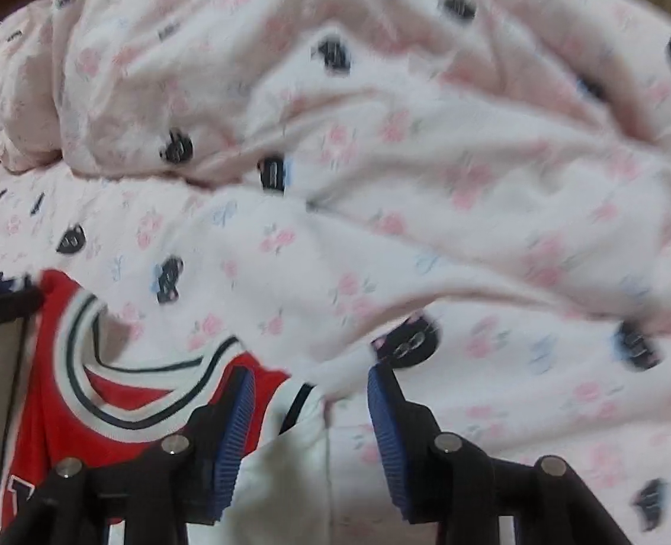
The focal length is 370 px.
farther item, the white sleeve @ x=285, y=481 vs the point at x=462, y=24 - The point at x=462, y=24
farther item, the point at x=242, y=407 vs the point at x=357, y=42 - The point at x=357, y=42
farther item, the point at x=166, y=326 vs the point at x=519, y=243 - The point at x=166, y=326
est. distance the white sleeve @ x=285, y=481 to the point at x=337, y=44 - 262 millimeters
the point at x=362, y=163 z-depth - 202 millimeters
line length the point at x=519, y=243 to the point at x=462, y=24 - 160 millimeters
